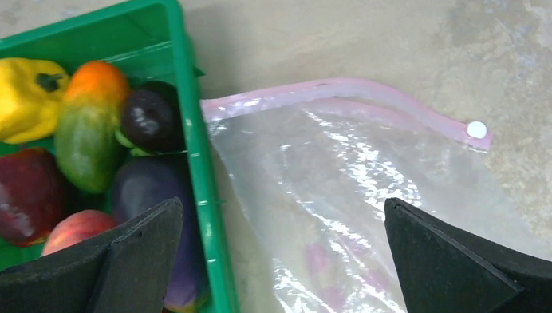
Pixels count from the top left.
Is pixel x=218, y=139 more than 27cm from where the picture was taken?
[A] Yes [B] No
[A] Yes
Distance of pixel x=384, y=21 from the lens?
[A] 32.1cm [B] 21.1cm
[A] 32.1cm
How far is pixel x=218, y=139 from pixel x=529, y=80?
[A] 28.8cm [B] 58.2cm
[A] 28.8cm
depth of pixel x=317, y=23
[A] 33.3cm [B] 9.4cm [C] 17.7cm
[A] 33.3cm
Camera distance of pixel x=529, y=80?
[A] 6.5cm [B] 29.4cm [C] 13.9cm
[B] 29.4cm
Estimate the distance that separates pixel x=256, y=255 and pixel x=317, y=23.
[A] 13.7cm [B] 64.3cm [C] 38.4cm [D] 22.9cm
[D] 22.9cm
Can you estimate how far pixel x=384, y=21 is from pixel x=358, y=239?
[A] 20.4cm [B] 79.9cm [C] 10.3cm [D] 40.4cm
[A] 20.4cm
